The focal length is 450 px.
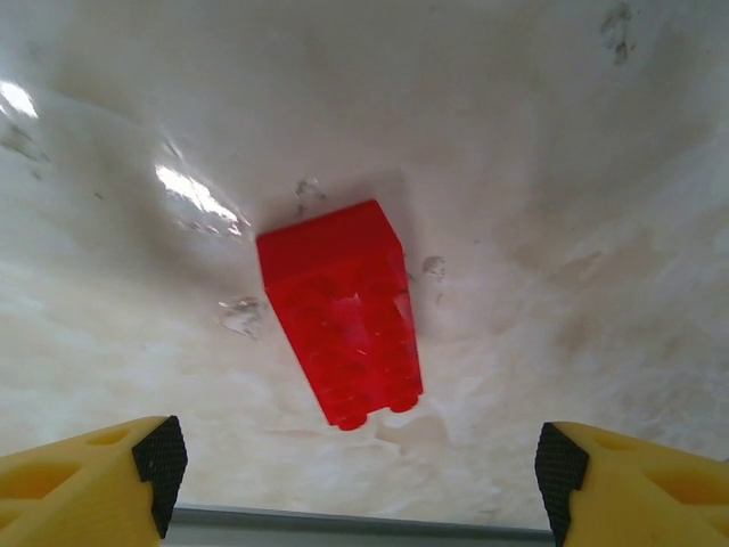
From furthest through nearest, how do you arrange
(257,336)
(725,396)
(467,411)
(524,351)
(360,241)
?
(725,396), (467,411), (524,351), (257,336), (360,241)

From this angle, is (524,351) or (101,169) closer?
(101,169)

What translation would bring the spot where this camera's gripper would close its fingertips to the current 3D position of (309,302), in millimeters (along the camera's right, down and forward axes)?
(-12, -29, 8)

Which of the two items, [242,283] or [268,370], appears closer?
[242,283]

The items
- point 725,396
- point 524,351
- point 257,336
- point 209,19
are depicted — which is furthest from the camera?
point 725,396

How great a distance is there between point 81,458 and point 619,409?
26.0cm

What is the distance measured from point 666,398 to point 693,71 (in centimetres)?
20.8

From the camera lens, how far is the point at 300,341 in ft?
0.35

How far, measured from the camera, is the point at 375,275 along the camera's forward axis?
4.00 inches

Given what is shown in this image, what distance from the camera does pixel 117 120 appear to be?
8.4 cm

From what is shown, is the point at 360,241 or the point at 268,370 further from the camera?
the point at 268,370

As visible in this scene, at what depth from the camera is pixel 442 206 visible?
118 mm

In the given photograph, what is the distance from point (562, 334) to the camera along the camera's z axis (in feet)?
0.58

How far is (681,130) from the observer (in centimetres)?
12.3

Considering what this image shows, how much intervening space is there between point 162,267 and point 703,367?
0.27 meters

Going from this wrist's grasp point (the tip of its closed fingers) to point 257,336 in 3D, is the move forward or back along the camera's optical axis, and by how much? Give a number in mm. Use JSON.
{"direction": "forward", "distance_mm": 38}

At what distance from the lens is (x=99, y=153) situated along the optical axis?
0.09 m

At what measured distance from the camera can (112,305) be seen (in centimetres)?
11.1

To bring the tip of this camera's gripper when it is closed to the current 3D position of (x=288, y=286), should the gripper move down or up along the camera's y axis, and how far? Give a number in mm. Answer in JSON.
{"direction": "up", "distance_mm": 32}

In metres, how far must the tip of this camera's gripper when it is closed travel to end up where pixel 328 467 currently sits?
0.12

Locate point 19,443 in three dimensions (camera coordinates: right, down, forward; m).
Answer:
(-0.102, 0.051, 0.135)

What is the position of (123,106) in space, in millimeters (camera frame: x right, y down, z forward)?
(-43, -32, 82)

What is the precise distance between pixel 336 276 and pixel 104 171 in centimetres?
5.2

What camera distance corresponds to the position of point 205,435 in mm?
157

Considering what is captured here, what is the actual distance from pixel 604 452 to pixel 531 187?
0.239 feet

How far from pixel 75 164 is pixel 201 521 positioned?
0.569 feet

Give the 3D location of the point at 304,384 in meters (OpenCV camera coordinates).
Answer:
(-0.018, 0.037, 0.153)
